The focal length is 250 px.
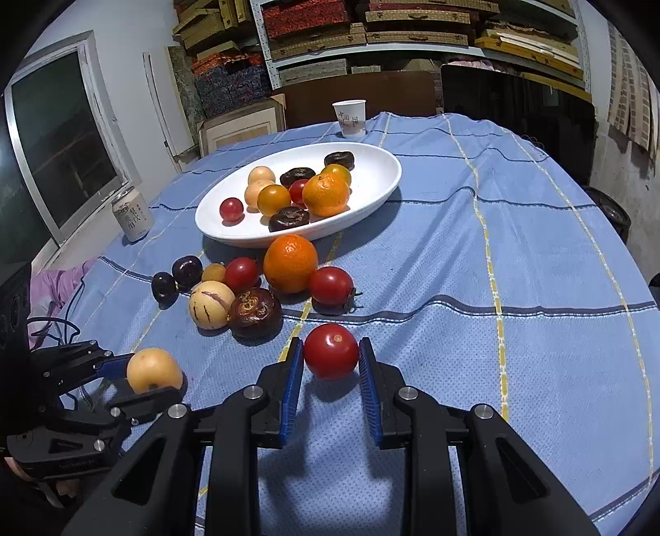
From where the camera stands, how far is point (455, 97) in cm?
210.6

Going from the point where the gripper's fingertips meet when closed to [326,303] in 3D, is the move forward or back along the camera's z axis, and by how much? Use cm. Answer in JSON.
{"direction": "forward", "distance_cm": 4.8}

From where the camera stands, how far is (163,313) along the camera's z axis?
0.710 feet

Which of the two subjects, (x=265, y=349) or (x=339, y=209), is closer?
(x=265, y=349)

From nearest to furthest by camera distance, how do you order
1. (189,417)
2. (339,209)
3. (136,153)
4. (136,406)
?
(189,417), (136,406), (339,209), (136,153)

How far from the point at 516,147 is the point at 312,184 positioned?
1.454 ft

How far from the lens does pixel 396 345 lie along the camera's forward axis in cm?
15.1

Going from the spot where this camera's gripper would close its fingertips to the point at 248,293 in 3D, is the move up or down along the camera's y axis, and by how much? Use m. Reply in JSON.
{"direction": "up", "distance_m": 0.027}

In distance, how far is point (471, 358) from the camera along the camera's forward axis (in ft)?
0.452

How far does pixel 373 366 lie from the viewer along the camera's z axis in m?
0.098

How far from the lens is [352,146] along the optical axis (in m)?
0.345

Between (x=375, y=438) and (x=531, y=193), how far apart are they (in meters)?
0.354

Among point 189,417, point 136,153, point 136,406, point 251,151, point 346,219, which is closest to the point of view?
point 189,417

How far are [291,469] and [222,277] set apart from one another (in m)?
0.166

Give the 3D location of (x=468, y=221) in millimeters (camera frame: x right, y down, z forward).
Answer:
(136, -59, 222)

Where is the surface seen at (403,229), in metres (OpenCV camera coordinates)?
(0.071, -0.052, 0.241)

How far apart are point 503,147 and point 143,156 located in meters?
1.666

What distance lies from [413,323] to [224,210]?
0.792ft

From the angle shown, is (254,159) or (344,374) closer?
(344,374)

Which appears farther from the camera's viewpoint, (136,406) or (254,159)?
(254,159)

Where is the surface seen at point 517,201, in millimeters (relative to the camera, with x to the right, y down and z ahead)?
(230, -98, 242)

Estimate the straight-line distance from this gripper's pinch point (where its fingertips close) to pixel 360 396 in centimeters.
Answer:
3.4

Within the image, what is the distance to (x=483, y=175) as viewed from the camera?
0.907 feet

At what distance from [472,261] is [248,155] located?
1.870 feet

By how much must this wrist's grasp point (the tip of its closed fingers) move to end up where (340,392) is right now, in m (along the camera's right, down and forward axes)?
(0.004, 0.029, 0.010)

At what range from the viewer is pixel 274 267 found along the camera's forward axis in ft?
0.605

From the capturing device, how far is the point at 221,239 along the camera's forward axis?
219 mm
